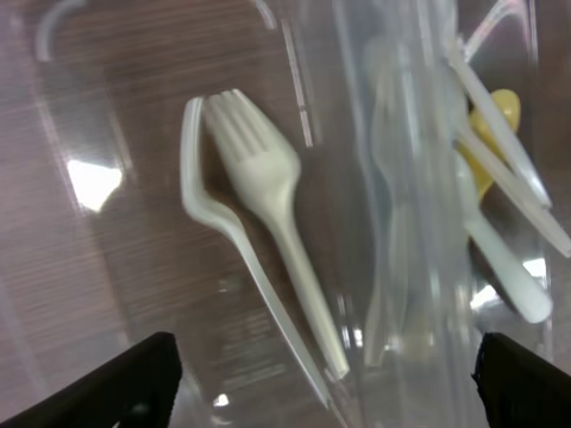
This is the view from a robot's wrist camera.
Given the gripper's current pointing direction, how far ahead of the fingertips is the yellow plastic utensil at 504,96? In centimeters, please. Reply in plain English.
For the fingertips to be even with the yellow plastic utensil at 504,96, the arm must advance 13.9 centimeters.
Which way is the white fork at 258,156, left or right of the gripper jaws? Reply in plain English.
In the photo, the white fork at 258,156 is found to the left of the gripper.
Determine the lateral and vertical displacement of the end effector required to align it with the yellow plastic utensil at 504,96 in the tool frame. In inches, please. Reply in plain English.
To center the yellow plastic utensil at 504,96 on the tool axis, the gripper moves 3.6 inches to the right and 1.5 inches up.
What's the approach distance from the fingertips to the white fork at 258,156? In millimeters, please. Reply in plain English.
The gripper's remaining advance to be level with the white fork at 258,156 is 106 millimeters.
